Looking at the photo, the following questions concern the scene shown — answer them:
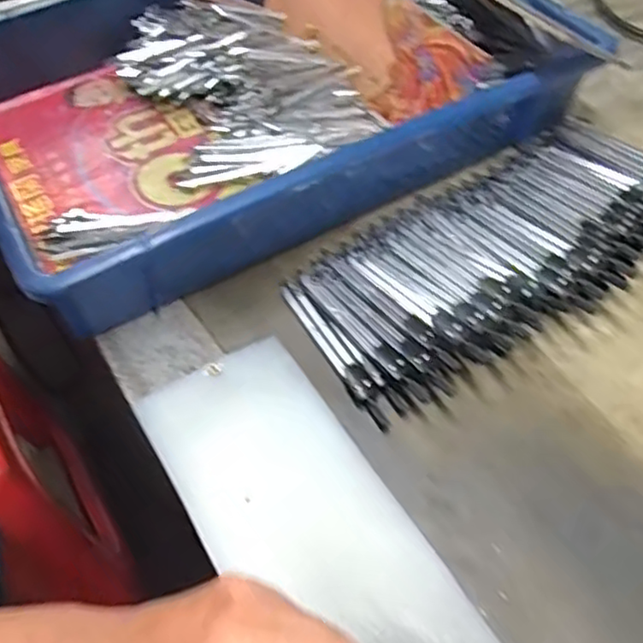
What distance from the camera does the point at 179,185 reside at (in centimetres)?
47.1

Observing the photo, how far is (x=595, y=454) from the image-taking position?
15.01 inches

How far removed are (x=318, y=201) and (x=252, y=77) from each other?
13.2 centimetres

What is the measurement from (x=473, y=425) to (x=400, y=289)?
89mm

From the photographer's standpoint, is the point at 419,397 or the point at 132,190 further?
the point at 132,190

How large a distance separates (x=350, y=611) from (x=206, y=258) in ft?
0.687

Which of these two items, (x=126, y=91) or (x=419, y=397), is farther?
(x=126, y=91)

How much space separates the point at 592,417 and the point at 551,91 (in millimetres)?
224

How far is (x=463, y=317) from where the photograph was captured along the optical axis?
393 mm

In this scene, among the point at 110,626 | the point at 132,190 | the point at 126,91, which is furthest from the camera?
the point at 126,91

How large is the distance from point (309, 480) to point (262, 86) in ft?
0.969

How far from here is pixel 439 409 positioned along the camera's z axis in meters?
0.393

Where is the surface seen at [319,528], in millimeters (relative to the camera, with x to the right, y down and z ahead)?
(-2, 102, 344)

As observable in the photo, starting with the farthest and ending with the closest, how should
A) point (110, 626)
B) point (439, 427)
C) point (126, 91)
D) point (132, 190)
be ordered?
point (126, 91) > point (132, 190) > point (439, 427) > point (110, 626)

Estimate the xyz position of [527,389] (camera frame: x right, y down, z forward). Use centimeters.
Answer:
(11.7, 3.8, 40.2)

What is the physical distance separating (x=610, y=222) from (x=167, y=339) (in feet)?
0.933

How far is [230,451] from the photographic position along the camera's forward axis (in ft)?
1.183

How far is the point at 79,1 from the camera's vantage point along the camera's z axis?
0.520m

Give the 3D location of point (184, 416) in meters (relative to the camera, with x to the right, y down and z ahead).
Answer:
(-0.075, 0.052, 0.370)

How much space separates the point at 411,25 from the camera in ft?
1.561

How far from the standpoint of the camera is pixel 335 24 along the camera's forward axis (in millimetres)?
524

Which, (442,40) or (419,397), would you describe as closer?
(419,397)

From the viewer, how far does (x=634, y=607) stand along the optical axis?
13.18 inches
